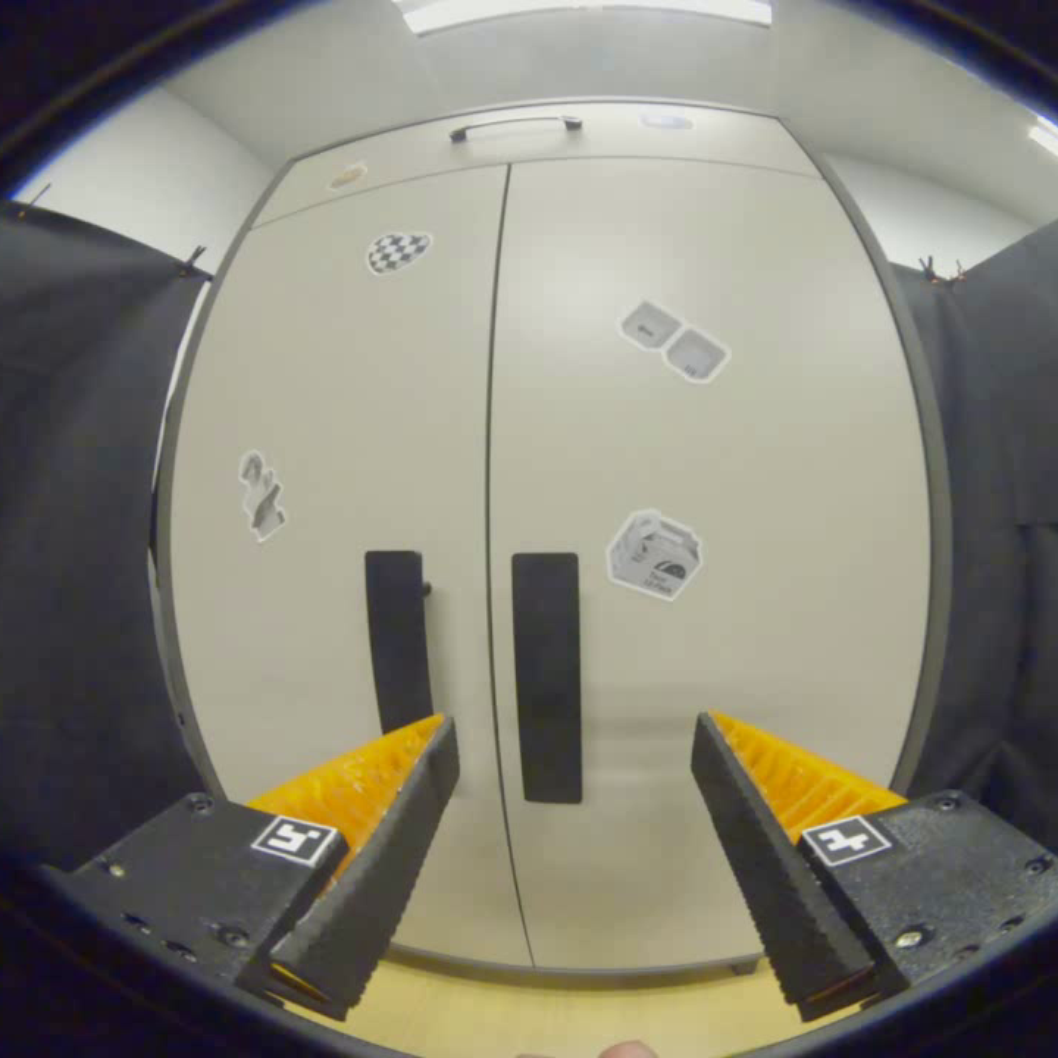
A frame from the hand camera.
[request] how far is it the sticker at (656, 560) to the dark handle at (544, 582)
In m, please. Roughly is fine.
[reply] 0.06
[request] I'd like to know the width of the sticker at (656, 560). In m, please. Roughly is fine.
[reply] 0.05
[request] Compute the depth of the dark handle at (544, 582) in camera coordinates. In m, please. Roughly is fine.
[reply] 0.22
